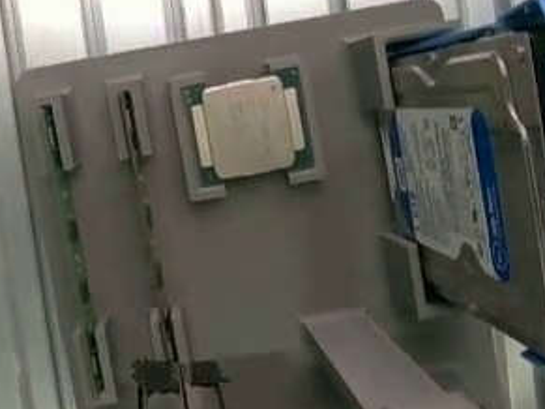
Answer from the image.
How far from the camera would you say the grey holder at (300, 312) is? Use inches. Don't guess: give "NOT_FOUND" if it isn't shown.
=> 14.5 inches.
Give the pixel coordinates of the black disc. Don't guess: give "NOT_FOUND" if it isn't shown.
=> NOT_FOUND
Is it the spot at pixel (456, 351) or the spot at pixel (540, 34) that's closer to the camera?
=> The nearer one is the spot at pixel (540, 34).
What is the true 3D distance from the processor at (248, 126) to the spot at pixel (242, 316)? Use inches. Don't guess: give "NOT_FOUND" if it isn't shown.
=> Estimated: 3.6 inches.
